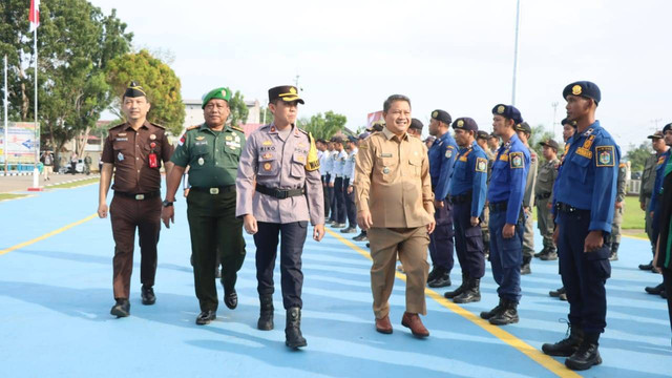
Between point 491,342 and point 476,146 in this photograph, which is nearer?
point 491,342

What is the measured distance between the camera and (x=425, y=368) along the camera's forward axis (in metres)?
3.93

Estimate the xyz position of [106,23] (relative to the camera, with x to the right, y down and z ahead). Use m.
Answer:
(-19.82, -14.29, 49.44)

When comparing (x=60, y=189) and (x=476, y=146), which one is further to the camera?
(x=60, y=189)

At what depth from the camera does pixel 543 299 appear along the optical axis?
626 centimetres

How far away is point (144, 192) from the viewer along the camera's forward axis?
5414 mm

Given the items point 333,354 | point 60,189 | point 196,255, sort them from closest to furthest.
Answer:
point 333,354 < point 196,255 < point 60,189

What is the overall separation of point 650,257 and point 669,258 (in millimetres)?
7397

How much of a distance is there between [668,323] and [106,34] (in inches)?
2009

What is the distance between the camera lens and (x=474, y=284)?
6156 millimetres

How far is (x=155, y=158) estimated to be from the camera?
550 centimetres

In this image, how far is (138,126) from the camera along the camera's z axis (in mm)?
5453

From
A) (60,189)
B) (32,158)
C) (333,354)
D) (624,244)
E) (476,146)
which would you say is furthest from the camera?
(32,158)

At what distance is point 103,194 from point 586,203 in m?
4.23

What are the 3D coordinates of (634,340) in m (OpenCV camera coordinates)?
(2.49, 1.27, 4.77)

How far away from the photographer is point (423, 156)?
16.4ft

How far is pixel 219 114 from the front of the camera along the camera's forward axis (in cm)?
521

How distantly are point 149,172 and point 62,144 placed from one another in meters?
44.9

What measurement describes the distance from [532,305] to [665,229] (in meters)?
2.80

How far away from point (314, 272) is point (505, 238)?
2.99 metres

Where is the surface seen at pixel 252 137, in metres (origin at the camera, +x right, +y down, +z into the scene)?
(-0.69, -0.43, 4.73)

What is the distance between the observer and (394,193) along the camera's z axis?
15.7 ft
